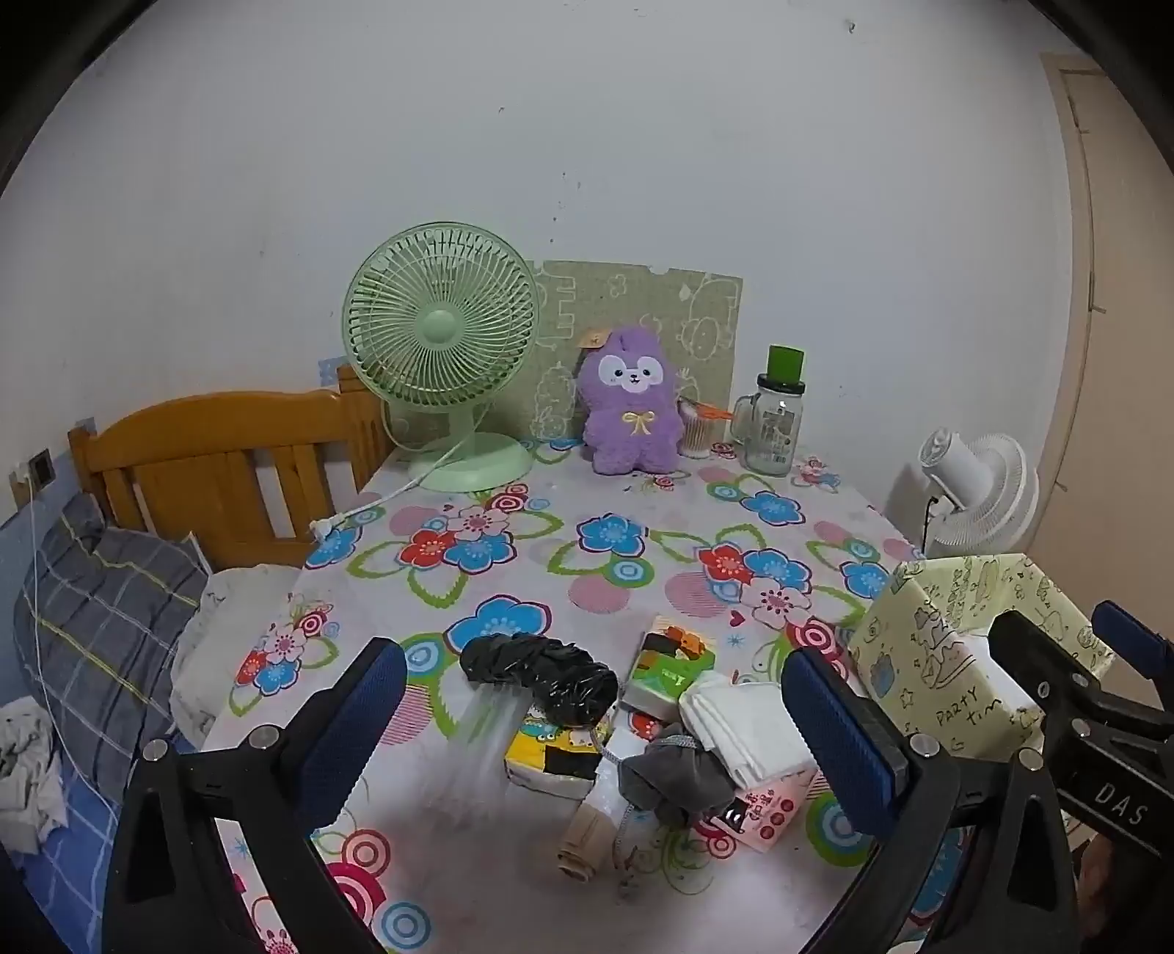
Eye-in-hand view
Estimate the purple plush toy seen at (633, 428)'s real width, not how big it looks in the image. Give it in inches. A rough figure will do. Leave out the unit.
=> 5
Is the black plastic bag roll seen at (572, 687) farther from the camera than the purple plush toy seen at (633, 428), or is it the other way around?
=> purple plush toy
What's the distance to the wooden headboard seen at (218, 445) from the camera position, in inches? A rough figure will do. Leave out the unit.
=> 24
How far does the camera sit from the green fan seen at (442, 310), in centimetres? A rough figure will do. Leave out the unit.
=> 40
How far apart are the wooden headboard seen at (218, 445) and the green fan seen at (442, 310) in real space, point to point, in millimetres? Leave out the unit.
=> 576
